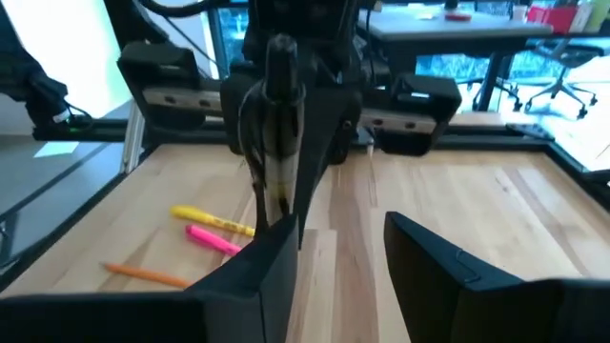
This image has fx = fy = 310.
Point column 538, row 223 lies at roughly 400 mm from the camera.
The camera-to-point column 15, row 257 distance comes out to 370 mm.
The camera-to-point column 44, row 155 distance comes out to 2195 mm.
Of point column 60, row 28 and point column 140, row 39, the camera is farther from point column 60, row 28.
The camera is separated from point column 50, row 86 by 602 mm.
